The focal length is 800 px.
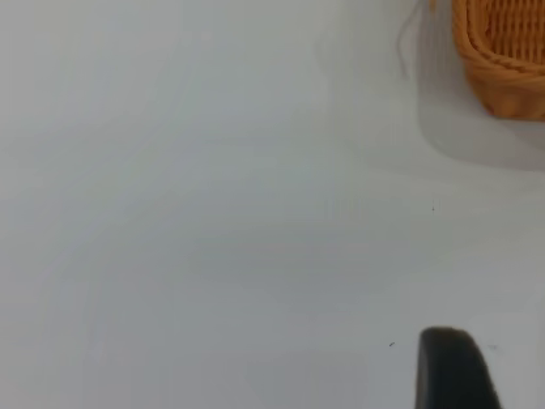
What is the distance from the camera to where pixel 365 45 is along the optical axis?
0.581m

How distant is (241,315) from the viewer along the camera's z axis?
496mm

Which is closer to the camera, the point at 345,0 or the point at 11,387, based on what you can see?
the point at 11,387

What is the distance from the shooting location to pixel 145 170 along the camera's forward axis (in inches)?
21.37

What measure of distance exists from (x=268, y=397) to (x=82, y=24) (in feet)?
1.015

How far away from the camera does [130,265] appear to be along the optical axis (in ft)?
1.683

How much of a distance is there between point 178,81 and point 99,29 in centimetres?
7.6

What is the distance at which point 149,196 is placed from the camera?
0.534m

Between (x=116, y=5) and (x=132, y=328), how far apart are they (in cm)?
25.3

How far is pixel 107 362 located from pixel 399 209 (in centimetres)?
20.7

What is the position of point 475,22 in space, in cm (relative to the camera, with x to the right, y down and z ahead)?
(12.2, -10.9, 47.7)

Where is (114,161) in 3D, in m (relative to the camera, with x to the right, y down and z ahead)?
(-0.107, -0.029, 0.547)

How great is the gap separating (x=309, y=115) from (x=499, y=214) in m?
0.146

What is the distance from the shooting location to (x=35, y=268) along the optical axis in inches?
20.27

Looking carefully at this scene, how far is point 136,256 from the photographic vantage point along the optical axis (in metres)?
0.516

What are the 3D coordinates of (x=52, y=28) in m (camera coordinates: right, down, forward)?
(-0.162, -0.131, 0.597)

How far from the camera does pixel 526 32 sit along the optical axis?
22.06 inches

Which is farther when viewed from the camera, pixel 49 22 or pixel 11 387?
pixel 49 22

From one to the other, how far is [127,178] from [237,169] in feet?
0.242

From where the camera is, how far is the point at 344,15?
0.593 metres
